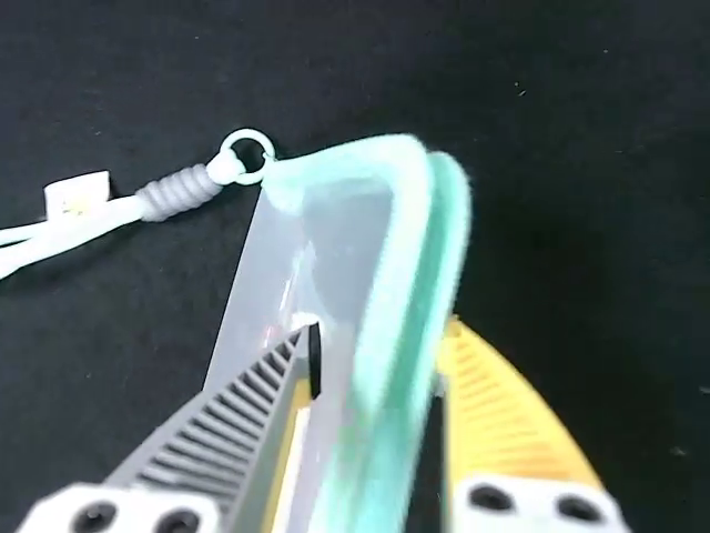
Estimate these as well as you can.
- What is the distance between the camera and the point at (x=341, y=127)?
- 9.0 inches.
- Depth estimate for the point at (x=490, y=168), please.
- 8.8 inches.
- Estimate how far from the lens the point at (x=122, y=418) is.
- 9.1 inches.
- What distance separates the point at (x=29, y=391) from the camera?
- 9.3 inches.
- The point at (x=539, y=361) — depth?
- 8.6 inches.
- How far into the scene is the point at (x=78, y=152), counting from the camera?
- 9.3 inches.
